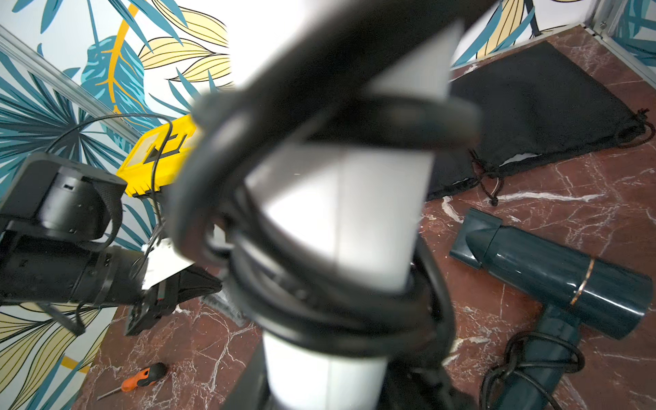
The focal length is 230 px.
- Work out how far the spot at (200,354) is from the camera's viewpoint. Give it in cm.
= 43.3
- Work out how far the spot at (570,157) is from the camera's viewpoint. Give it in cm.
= 33.5
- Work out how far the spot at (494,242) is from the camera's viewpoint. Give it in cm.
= 27.4
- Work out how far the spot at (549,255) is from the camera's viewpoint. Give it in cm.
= 24.3
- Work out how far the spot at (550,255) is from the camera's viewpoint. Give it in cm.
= 24.2
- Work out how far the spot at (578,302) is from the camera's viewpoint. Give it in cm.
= 22.4
